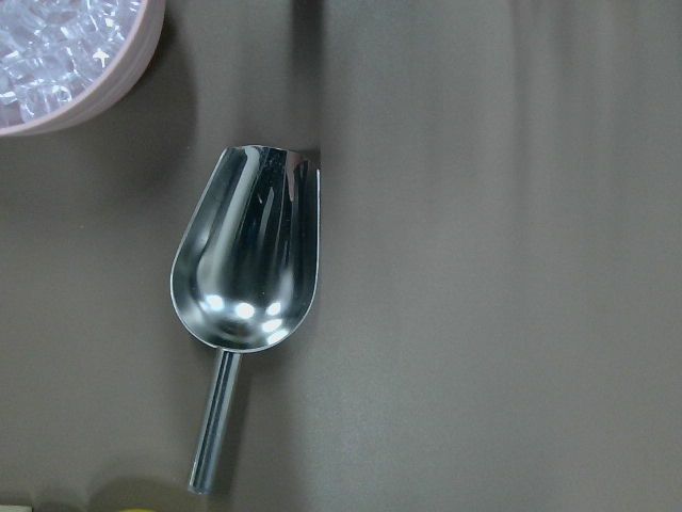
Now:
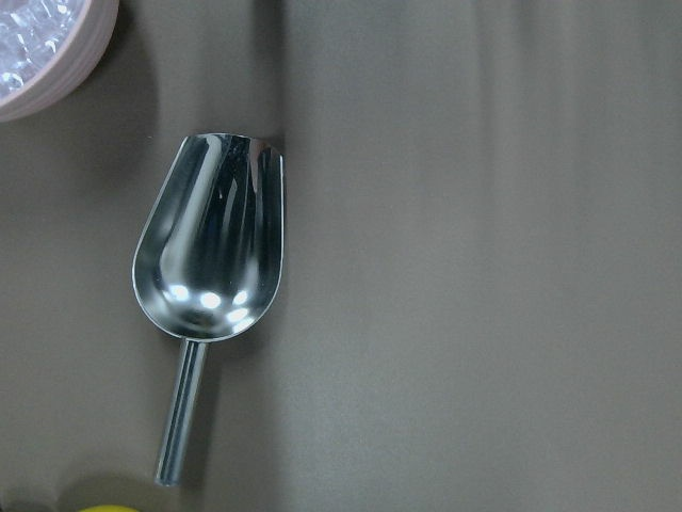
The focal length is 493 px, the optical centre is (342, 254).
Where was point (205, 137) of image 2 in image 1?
[243, 148]
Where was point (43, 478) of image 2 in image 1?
[74, 481]
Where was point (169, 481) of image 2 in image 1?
[202, 489]
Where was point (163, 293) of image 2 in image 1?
[199, 303]
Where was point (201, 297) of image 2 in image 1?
[236, 306]
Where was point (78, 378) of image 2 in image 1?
[111, 383]
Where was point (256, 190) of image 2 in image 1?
[292, 202]
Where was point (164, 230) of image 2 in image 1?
[201, 241]
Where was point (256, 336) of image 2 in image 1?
[287, 346]
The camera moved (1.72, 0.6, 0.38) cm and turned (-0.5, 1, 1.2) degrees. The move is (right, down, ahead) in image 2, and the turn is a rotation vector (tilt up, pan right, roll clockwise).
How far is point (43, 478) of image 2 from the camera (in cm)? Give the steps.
Same point in image 1: (74, 481)
Lens distortion: small
With the camera's turn undone = (74, 481) rotated by (0.5, -1, -1.2) degrees = (69, 484)
Disparity in x = 69 - 43 = 26 px
Pixels from centre = 69 - 342 = -273 px
Depth = (focal length * move right - pixels from centre * move ahead) / disparity = (493 * 1.72 - (-273) * 0.38) / 26 = (847.96 - (-103.74)) / 26 = 951.7 / 26 = 36.6 cm
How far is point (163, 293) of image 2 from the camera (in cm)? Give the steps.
Same point in image 1: (199, 303)
Lens distortion: small
With the camera's turn undone = (199, 303) rotated by (0.5, -1, -1.2) degrees = (191, 302)
Disparity in x = 191 - 163 = 28 px
Pixels from centre = 191 - 342 = -151 px
Depth = (focal length * move right - pixels from centre * move ahead) / disparity = (493 * 1.72 - (-151) * 0.38) / 28 = (847.96 - (-57.38)) / 28 = 905.34 / 28 = 32.3 cm
